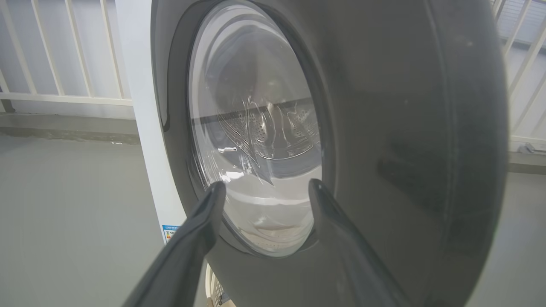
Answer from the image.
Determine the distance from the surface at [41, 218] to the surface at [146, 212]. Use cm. 33.4
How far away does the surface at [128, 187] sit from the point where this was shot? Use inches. 33.3
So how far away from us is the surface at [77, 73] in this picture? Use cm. 106.3
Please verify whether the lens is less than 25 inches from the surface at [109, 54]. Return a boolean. false
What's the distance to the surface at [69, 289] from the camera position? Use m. 0.481
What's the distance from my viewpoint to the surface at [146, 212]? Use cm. 74.0
